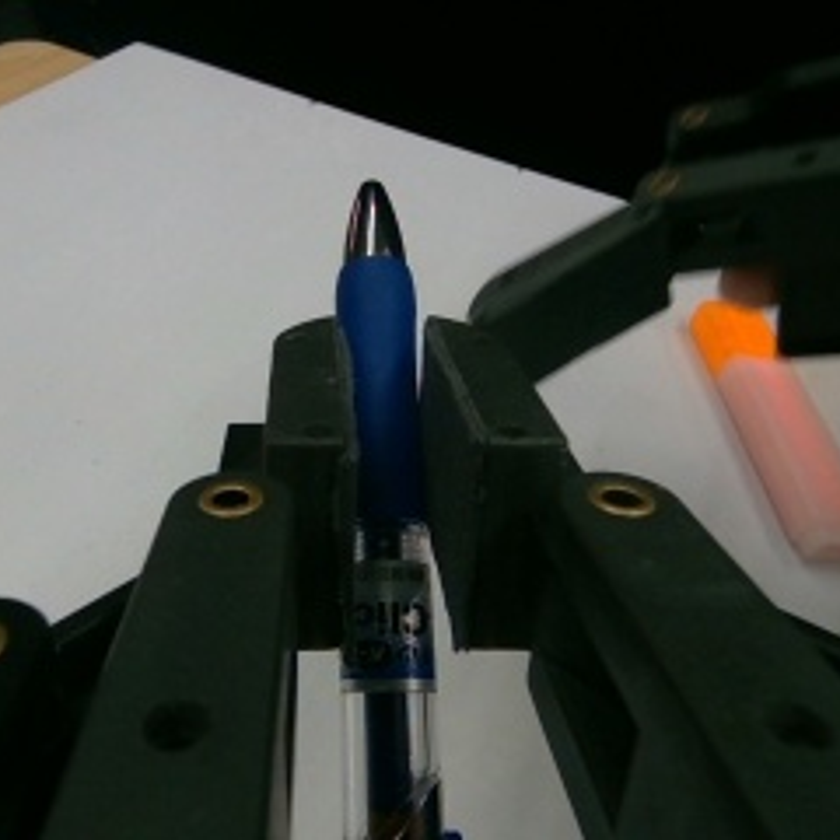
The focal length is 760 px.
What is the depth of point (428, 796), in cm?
7.9
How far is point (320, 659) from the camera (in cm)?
20.3
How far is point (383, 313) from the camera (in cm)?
9.6
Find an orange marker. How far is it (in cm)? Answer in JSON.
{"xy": [820, 502], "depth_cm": 23.7}
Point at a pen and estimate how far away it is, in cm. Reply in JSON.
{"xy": [386, 670], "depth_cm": 8.2}
